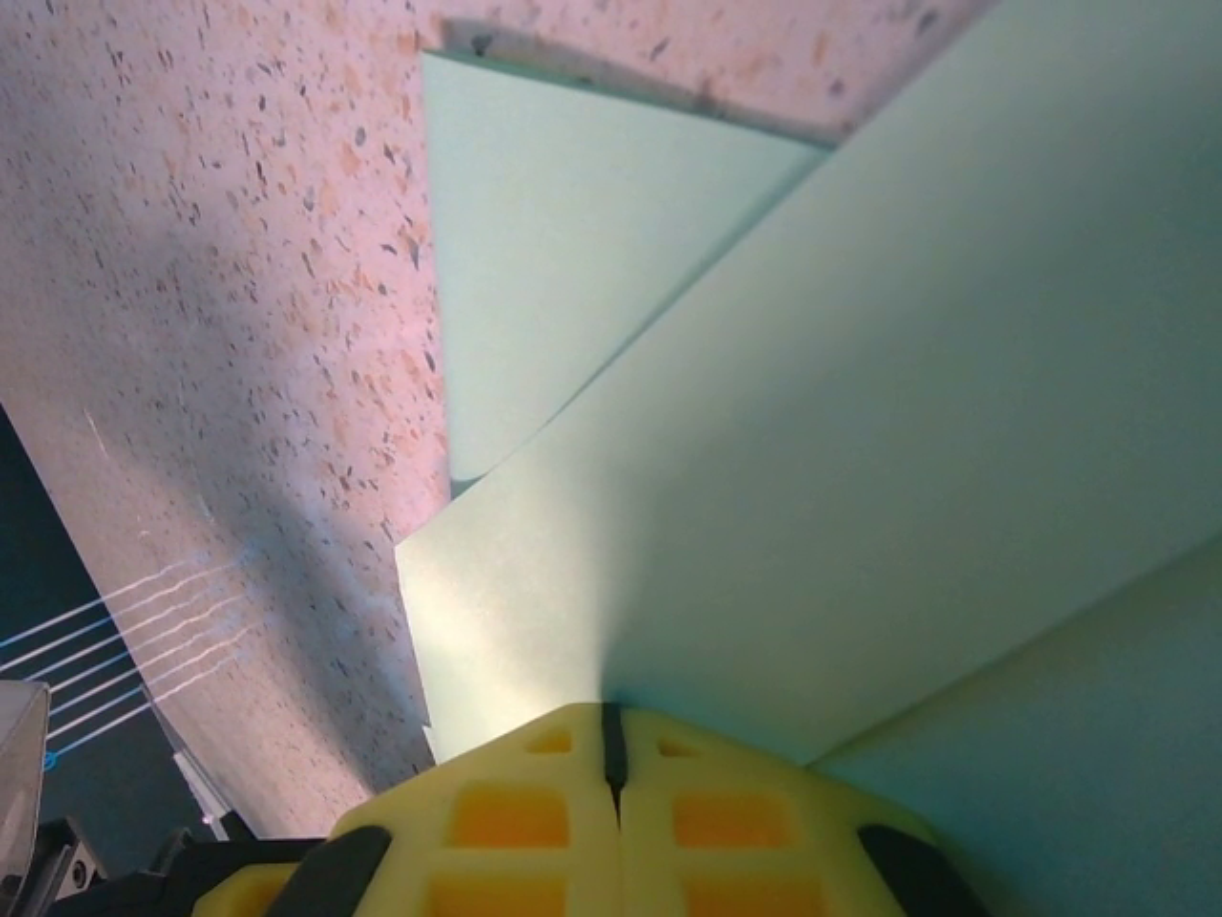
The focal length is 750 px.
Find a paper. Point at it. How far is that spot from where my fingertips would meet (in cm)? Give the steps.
Where the fingertips would meet: at (624, 744), depth ~ 9.3 cm
Paper: at (923, 421), depth ~ 5.2 cm
Forward = object depth - fingertip depth = 5.2 - 9.3 = -4.1 cm
Right of the fingertips ~ 2.0 cm
Down from the fingertips ~ -3.8 cm
Straight-line distance = sqrt(forward**2 + right**2 + down**2) = sqrt((-4.1)**2 + 2.0**2 + (-3.8)**2) = 5.9 cm
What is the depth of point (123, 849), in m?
0.659
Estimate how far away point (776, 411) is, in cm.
6.1
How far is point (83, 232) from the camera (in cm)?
18.5
